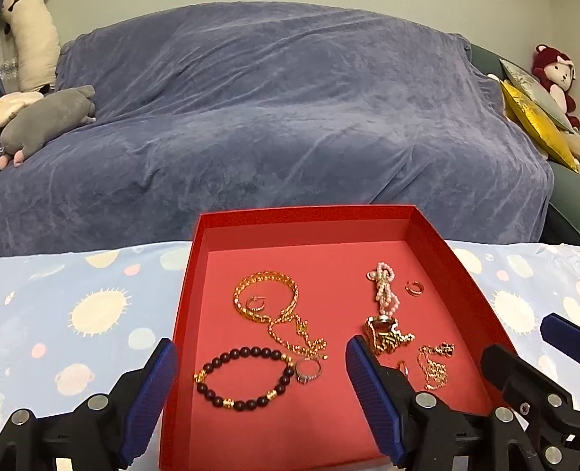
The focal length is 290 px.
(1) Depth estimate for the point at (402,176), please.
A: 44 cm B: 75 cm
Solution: B
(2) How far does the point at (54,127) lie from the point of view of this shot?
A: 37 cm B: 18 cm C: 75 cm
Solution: C
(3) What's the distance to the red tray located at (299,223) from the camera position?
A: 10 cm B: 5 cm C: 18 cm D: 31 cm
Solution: D
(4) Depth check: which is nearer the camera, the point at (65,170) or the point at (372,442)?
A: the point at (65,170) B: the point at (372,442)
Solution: B
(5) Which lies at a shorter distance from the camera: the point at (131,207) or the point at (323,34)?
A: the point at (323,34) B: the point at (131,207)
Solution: B
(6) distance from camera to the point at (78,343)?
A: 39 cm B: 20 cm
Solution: B
